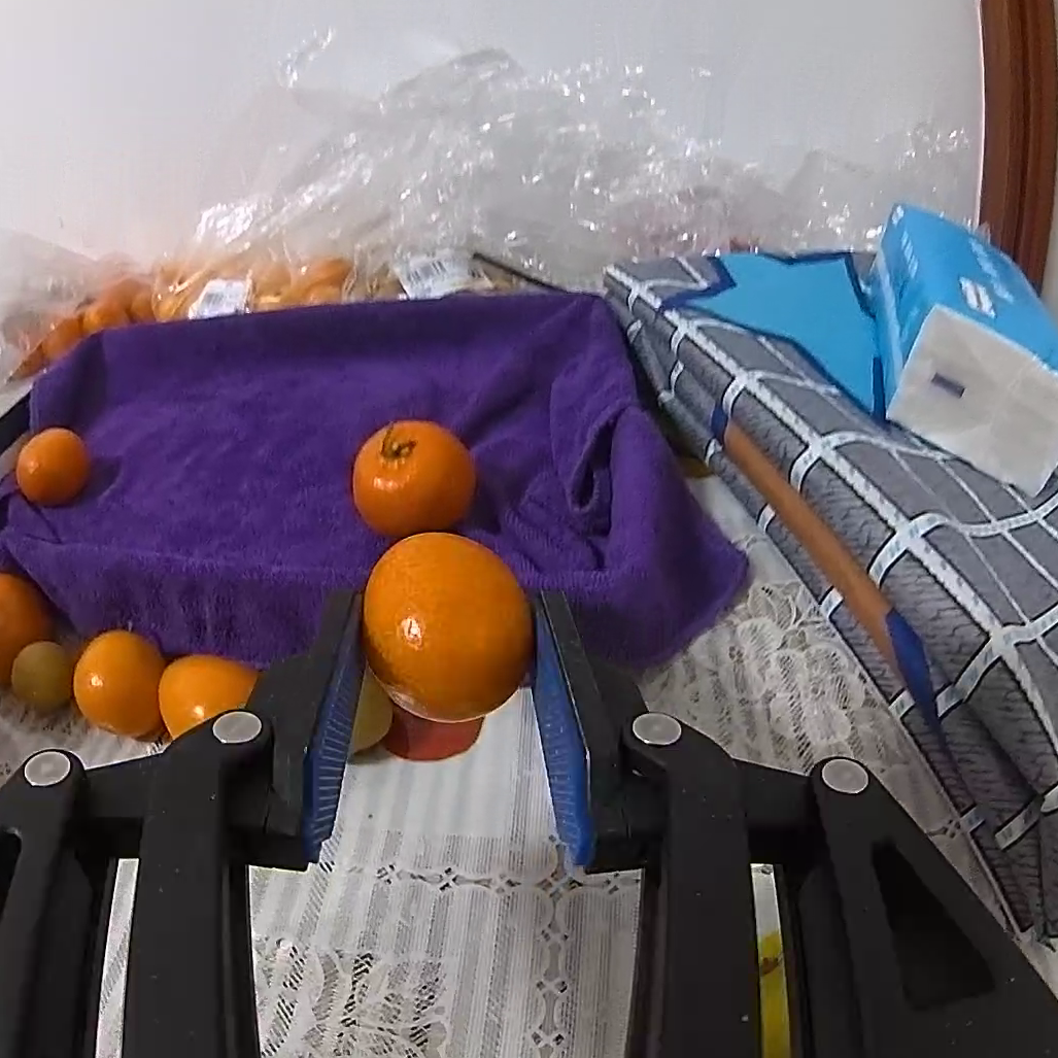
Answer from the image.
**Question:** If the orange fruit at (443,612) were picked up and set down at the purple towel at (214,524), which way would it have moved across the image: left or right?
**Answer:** left

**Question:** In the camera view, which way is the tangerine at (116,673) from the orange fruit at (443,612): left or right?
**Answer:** left

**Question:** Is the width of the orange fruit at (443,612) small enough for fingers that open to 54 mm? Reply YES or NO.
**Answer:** YES

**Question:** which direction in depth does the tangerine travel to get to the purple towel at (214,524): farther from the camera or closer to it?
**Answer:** farther

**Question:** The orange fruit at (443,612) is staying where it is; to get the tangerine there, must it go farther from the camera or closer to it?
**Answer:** closer

